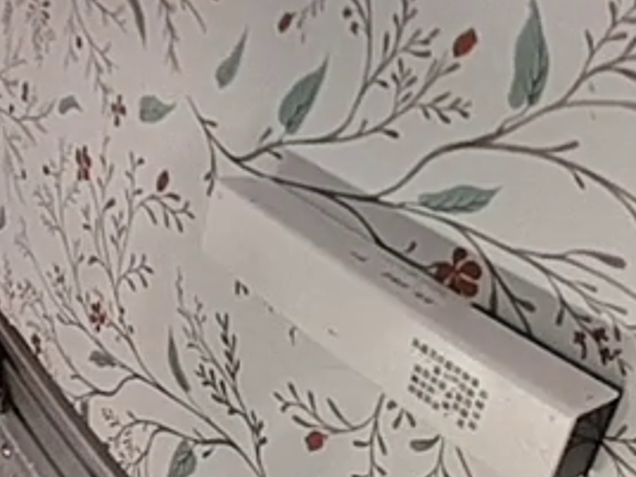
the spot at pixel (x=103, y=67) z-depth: 39.1 centimeters
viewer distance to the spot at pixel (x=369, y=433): 26.4 centimeters
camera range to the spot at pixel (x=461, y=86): 22.7 centimeters
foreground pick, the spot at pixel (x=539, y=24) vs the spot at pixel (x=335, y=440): The spot at pixel (x=539, y=24)
